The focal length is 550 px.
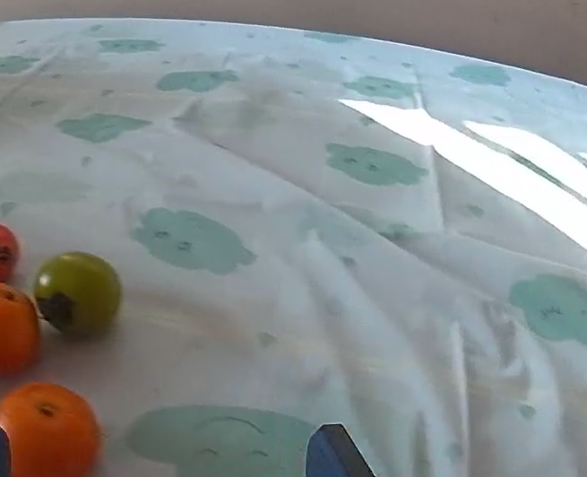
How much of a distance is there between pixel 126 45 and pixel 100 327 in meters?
0.338

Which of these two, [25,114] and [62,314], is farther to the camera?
[25,114]

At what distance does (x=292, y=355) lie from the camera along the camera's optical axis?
0.218 meters

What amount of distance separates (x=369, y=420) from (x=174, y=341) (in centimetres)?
8.3

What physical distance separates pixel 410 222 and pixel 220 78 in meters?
0.202

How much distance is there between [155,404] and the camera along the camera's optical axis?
189mm

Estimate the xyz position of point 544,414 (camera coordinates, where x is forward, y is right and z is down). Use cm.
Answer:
(21.2, 11.2, 7.0)

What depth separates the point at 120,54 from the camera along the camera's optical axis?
0.442m

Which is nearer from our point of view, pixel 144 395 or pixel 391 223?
pixel 144 395

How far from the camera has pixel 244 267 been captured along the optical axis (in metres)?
0.253

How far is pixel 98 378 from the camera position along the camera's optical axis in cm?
19.3

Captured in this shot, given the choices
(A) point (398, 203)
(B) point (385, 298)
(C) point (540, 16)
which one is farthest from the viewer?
(C) point (540, 16)

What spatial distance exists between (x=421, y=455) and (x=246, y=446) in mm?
66

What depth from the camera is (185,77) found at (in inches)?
16.21

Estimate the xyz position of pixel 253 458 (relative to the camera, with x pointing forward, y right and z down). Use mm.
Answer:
(179, -12, 75)

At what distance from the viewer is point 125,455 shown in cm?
17.1

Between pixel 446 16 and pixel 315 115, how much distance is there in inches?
17.33

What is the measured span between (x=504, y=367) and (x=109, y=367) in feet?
0.552

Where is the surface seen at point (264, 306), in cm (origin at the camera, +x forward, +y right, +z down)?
(23.6, -1.2, 2.9)

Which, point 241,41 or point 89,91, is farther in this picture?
point 241,41

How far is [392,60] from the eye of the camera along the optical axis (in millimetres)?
508

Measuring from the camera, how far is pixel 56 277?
196 mm

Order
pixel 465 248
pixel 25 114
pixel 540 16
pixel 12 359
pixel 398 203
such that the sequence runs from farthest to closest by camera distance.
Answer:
1. pixel 540 16
2. pixel 25 114
3. pixel 398 203
4. pixel 465 248
5. pixel 12 359
